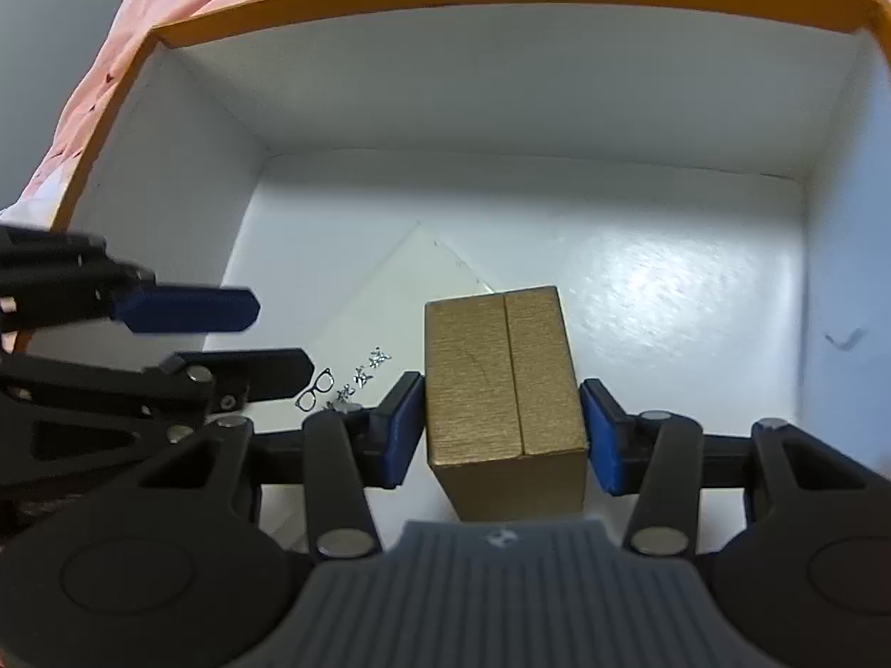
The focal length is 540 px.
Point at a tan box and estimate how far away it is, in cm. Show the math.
Position in the image: (506, 442)
Edges: (427, 418), (578, 397)
Apparent span = sqrt((578 - 427)**2 + (418 - 397)**2) = 152 px
Actual span ~ 3.6 cm
Depth = focal length * actual span / apparent span = 540 * 3.6 / 152 = 12.8 cm
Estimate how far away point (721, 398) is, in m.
0.20
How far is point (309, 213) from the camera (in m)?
0.27
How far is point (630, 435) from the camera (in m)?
0.10
